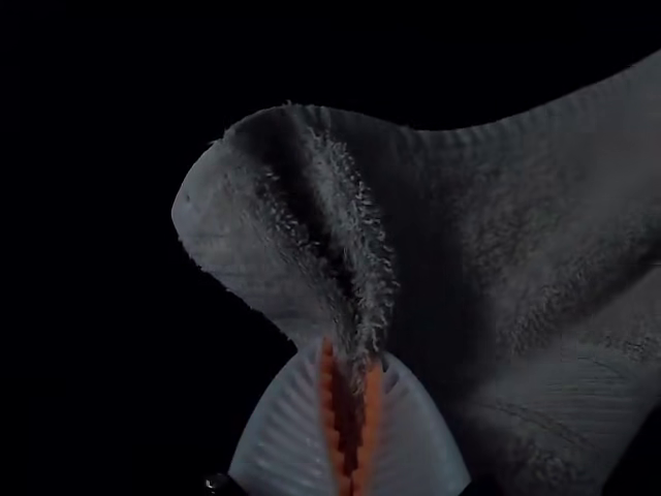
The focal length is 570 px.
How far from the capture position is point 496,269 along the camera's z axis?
6.82 inches

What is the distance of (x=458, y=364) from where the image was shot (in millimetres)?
163

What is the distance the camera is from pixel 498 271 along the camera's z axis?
0.173 m

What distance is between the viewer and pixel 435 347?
0.535 ft
